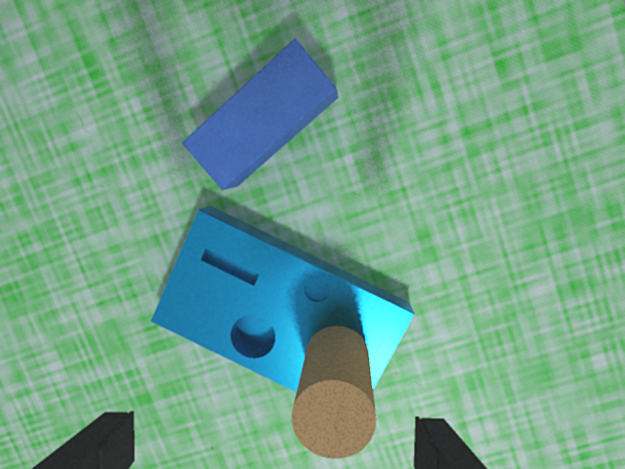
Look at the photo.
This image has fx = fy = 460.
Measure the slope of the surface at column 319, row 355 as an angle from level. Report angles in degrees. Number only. 90
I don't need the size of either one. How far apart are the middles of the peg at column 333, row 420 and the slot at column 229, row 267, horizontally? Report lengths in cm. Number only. 8
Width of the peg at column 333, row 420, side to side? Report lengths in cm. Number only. 4
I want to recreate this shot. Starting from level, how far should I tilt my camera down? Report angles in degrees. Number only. 80
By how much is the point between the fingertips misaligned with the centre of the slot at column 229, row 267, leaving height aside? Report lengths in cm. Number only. 5
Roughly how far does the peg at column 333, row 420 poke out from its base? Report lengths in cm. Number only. 7
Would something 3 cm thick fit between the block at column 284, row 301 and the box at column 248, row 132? no
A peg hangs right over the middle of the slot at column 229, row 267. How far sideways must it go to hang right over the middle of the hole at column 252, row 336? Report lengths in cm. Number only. 4
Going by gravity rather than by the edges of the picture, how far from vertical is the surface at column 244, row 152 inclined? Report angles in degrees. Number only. 90
